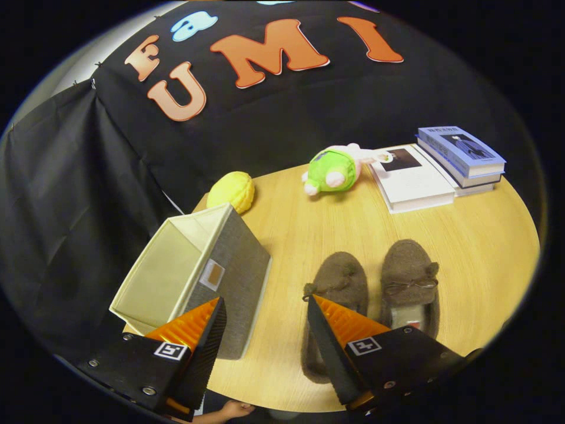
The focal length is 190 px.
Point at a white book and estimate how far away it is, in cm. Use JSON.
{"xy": [415, 187], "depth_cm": 31.3}
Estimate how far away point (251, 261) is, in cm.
32.9
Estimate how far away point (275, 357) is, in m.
0.222
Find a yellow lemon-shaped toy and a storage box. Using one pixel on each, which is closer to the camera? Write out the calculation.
Yellow lemon-shaped toy: pixel (232, 190), depth ≈ 54.2 cm
Storage box: pixel (203, 261), depth ≈ 22.5 cm
Depths: 22.5 < 54.2
Closer to the camera: storage box
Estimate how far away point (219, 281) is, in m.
0.244
